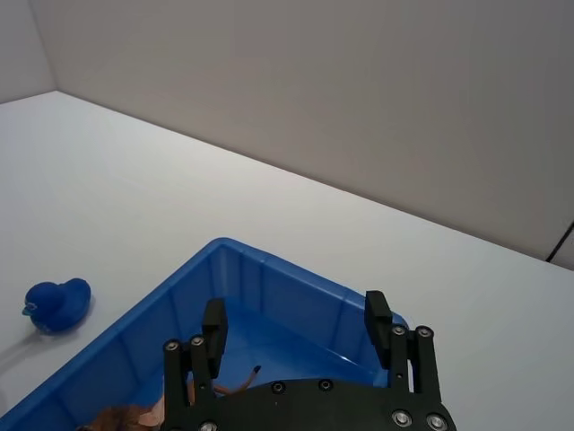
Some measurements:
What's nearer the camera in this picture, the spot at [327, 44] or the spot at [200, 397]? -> the spot at [200, 397]
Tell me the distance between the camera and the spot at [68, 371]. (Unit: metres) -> 0.212 m
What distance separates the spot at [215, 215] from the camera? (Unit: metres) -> 0.457 m
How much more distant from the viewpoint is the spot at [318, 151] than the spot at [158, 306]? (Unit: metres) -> 0.266 m
